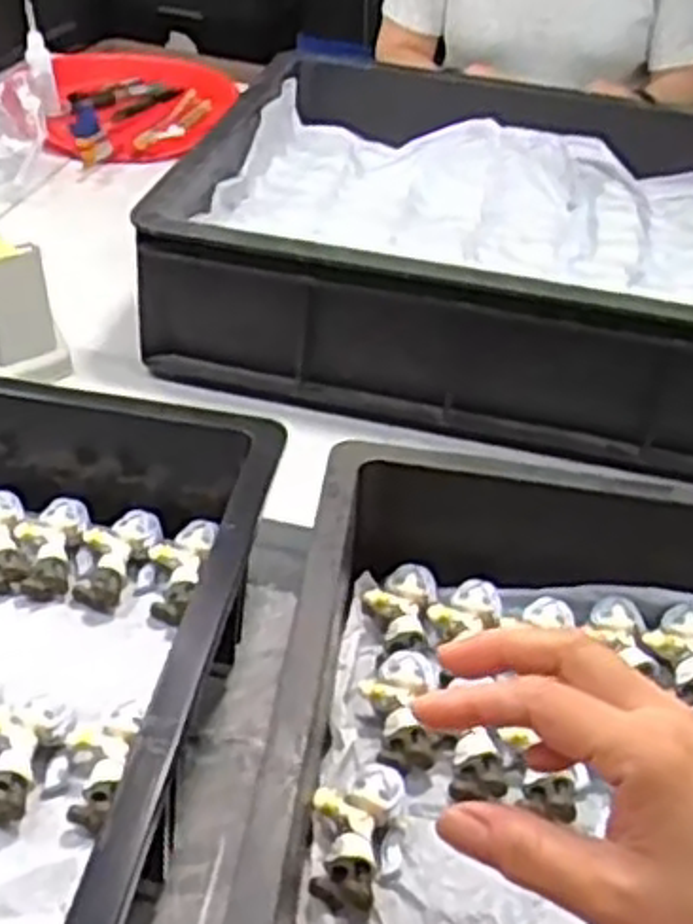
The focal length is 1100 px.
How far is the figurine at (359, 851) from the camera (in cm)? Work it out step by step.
Endpoints: (374, 762), (349, 914)
Actual size ≈ 6.7 cm
Size in the image = sqrt((374 - 349)^2 + (914 - 762)^2) = 154 px
Depth = focal length * actual size / size in the image = 1100 * 6.7 / 154 = 47.9 cm
